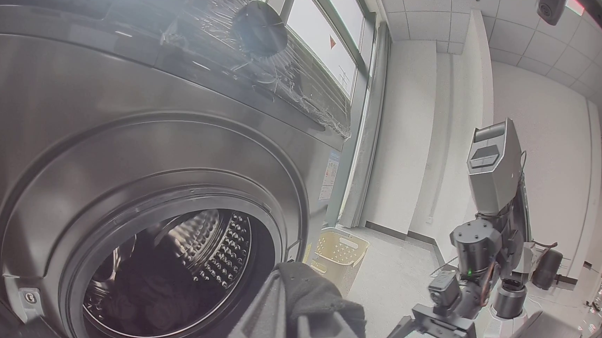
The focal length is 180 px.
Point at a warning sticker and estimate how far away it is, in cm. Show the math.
Location: (332, 167)
Opposite edges: (324, 200), (336, 151)
Size in the image = √((336 − 324)² + (200 − 151)²) = 50 px
True size ≈ 10.8 cm
Distance from the camera = focal length × true size ÷ size in the image = 180 × 10.8 ÷ 50 = 38.9 cm
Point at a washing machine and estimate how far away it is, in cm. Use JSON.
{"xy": [148, 138], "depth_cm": 11.6}
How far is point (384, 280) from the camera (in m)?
1.09
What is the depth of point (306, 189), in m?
0.31
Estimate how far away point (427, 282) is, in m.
1.09
